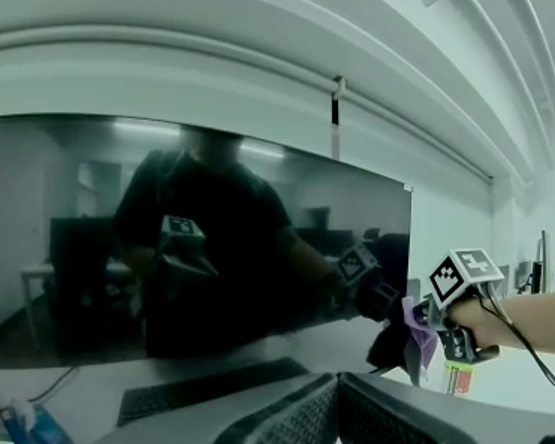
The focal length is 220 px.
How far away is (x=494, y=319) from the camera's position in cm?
18.3

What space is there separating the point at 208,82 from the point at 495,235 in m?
2.311

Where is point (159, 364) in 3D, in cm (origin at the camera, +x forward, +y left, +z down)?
(20.5, 13.1, 13.9)

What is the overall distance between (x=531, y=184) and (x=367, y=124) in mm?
2495

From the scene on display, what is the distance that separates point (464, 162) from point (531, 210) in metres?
1.548

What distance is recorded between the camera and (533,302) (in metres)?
0.153

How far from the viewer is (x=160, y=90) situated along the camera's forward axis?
0.656 metres

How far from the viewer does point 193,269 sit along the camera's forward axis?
0.764 feet

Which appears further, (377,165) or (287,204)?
(377,165)

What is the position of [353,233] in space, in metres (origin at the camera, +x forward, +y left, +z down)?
(0.323, -0.112, 0.016)

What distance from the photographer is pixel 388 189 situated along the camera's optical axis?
14.35 inches

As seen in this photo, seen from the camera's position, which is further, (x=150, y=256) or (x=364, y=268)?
(x=364, y=268)

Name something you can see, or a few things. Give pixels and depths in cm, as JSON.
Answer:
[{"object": "screen", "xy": [160, 242], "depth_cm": 22.3}, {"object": "cloth", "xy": [419, 337], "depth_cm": 32.1}]

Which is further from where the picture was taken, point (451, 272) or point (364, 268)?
point (364, 268)

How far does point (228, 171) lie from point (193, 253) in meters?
0.095

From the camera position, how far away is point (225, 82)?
735mm

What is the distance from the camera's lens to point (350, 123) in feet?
3.009

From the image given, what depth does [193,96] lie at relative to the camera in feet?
2.268
